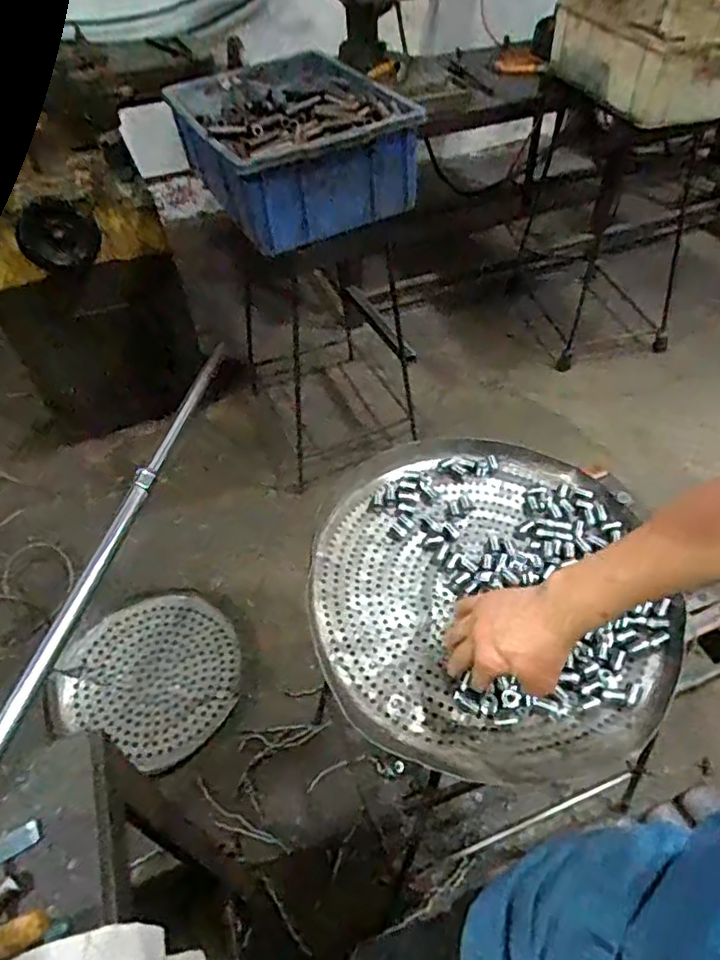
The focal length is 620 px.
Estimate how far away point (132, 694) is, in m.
1.304
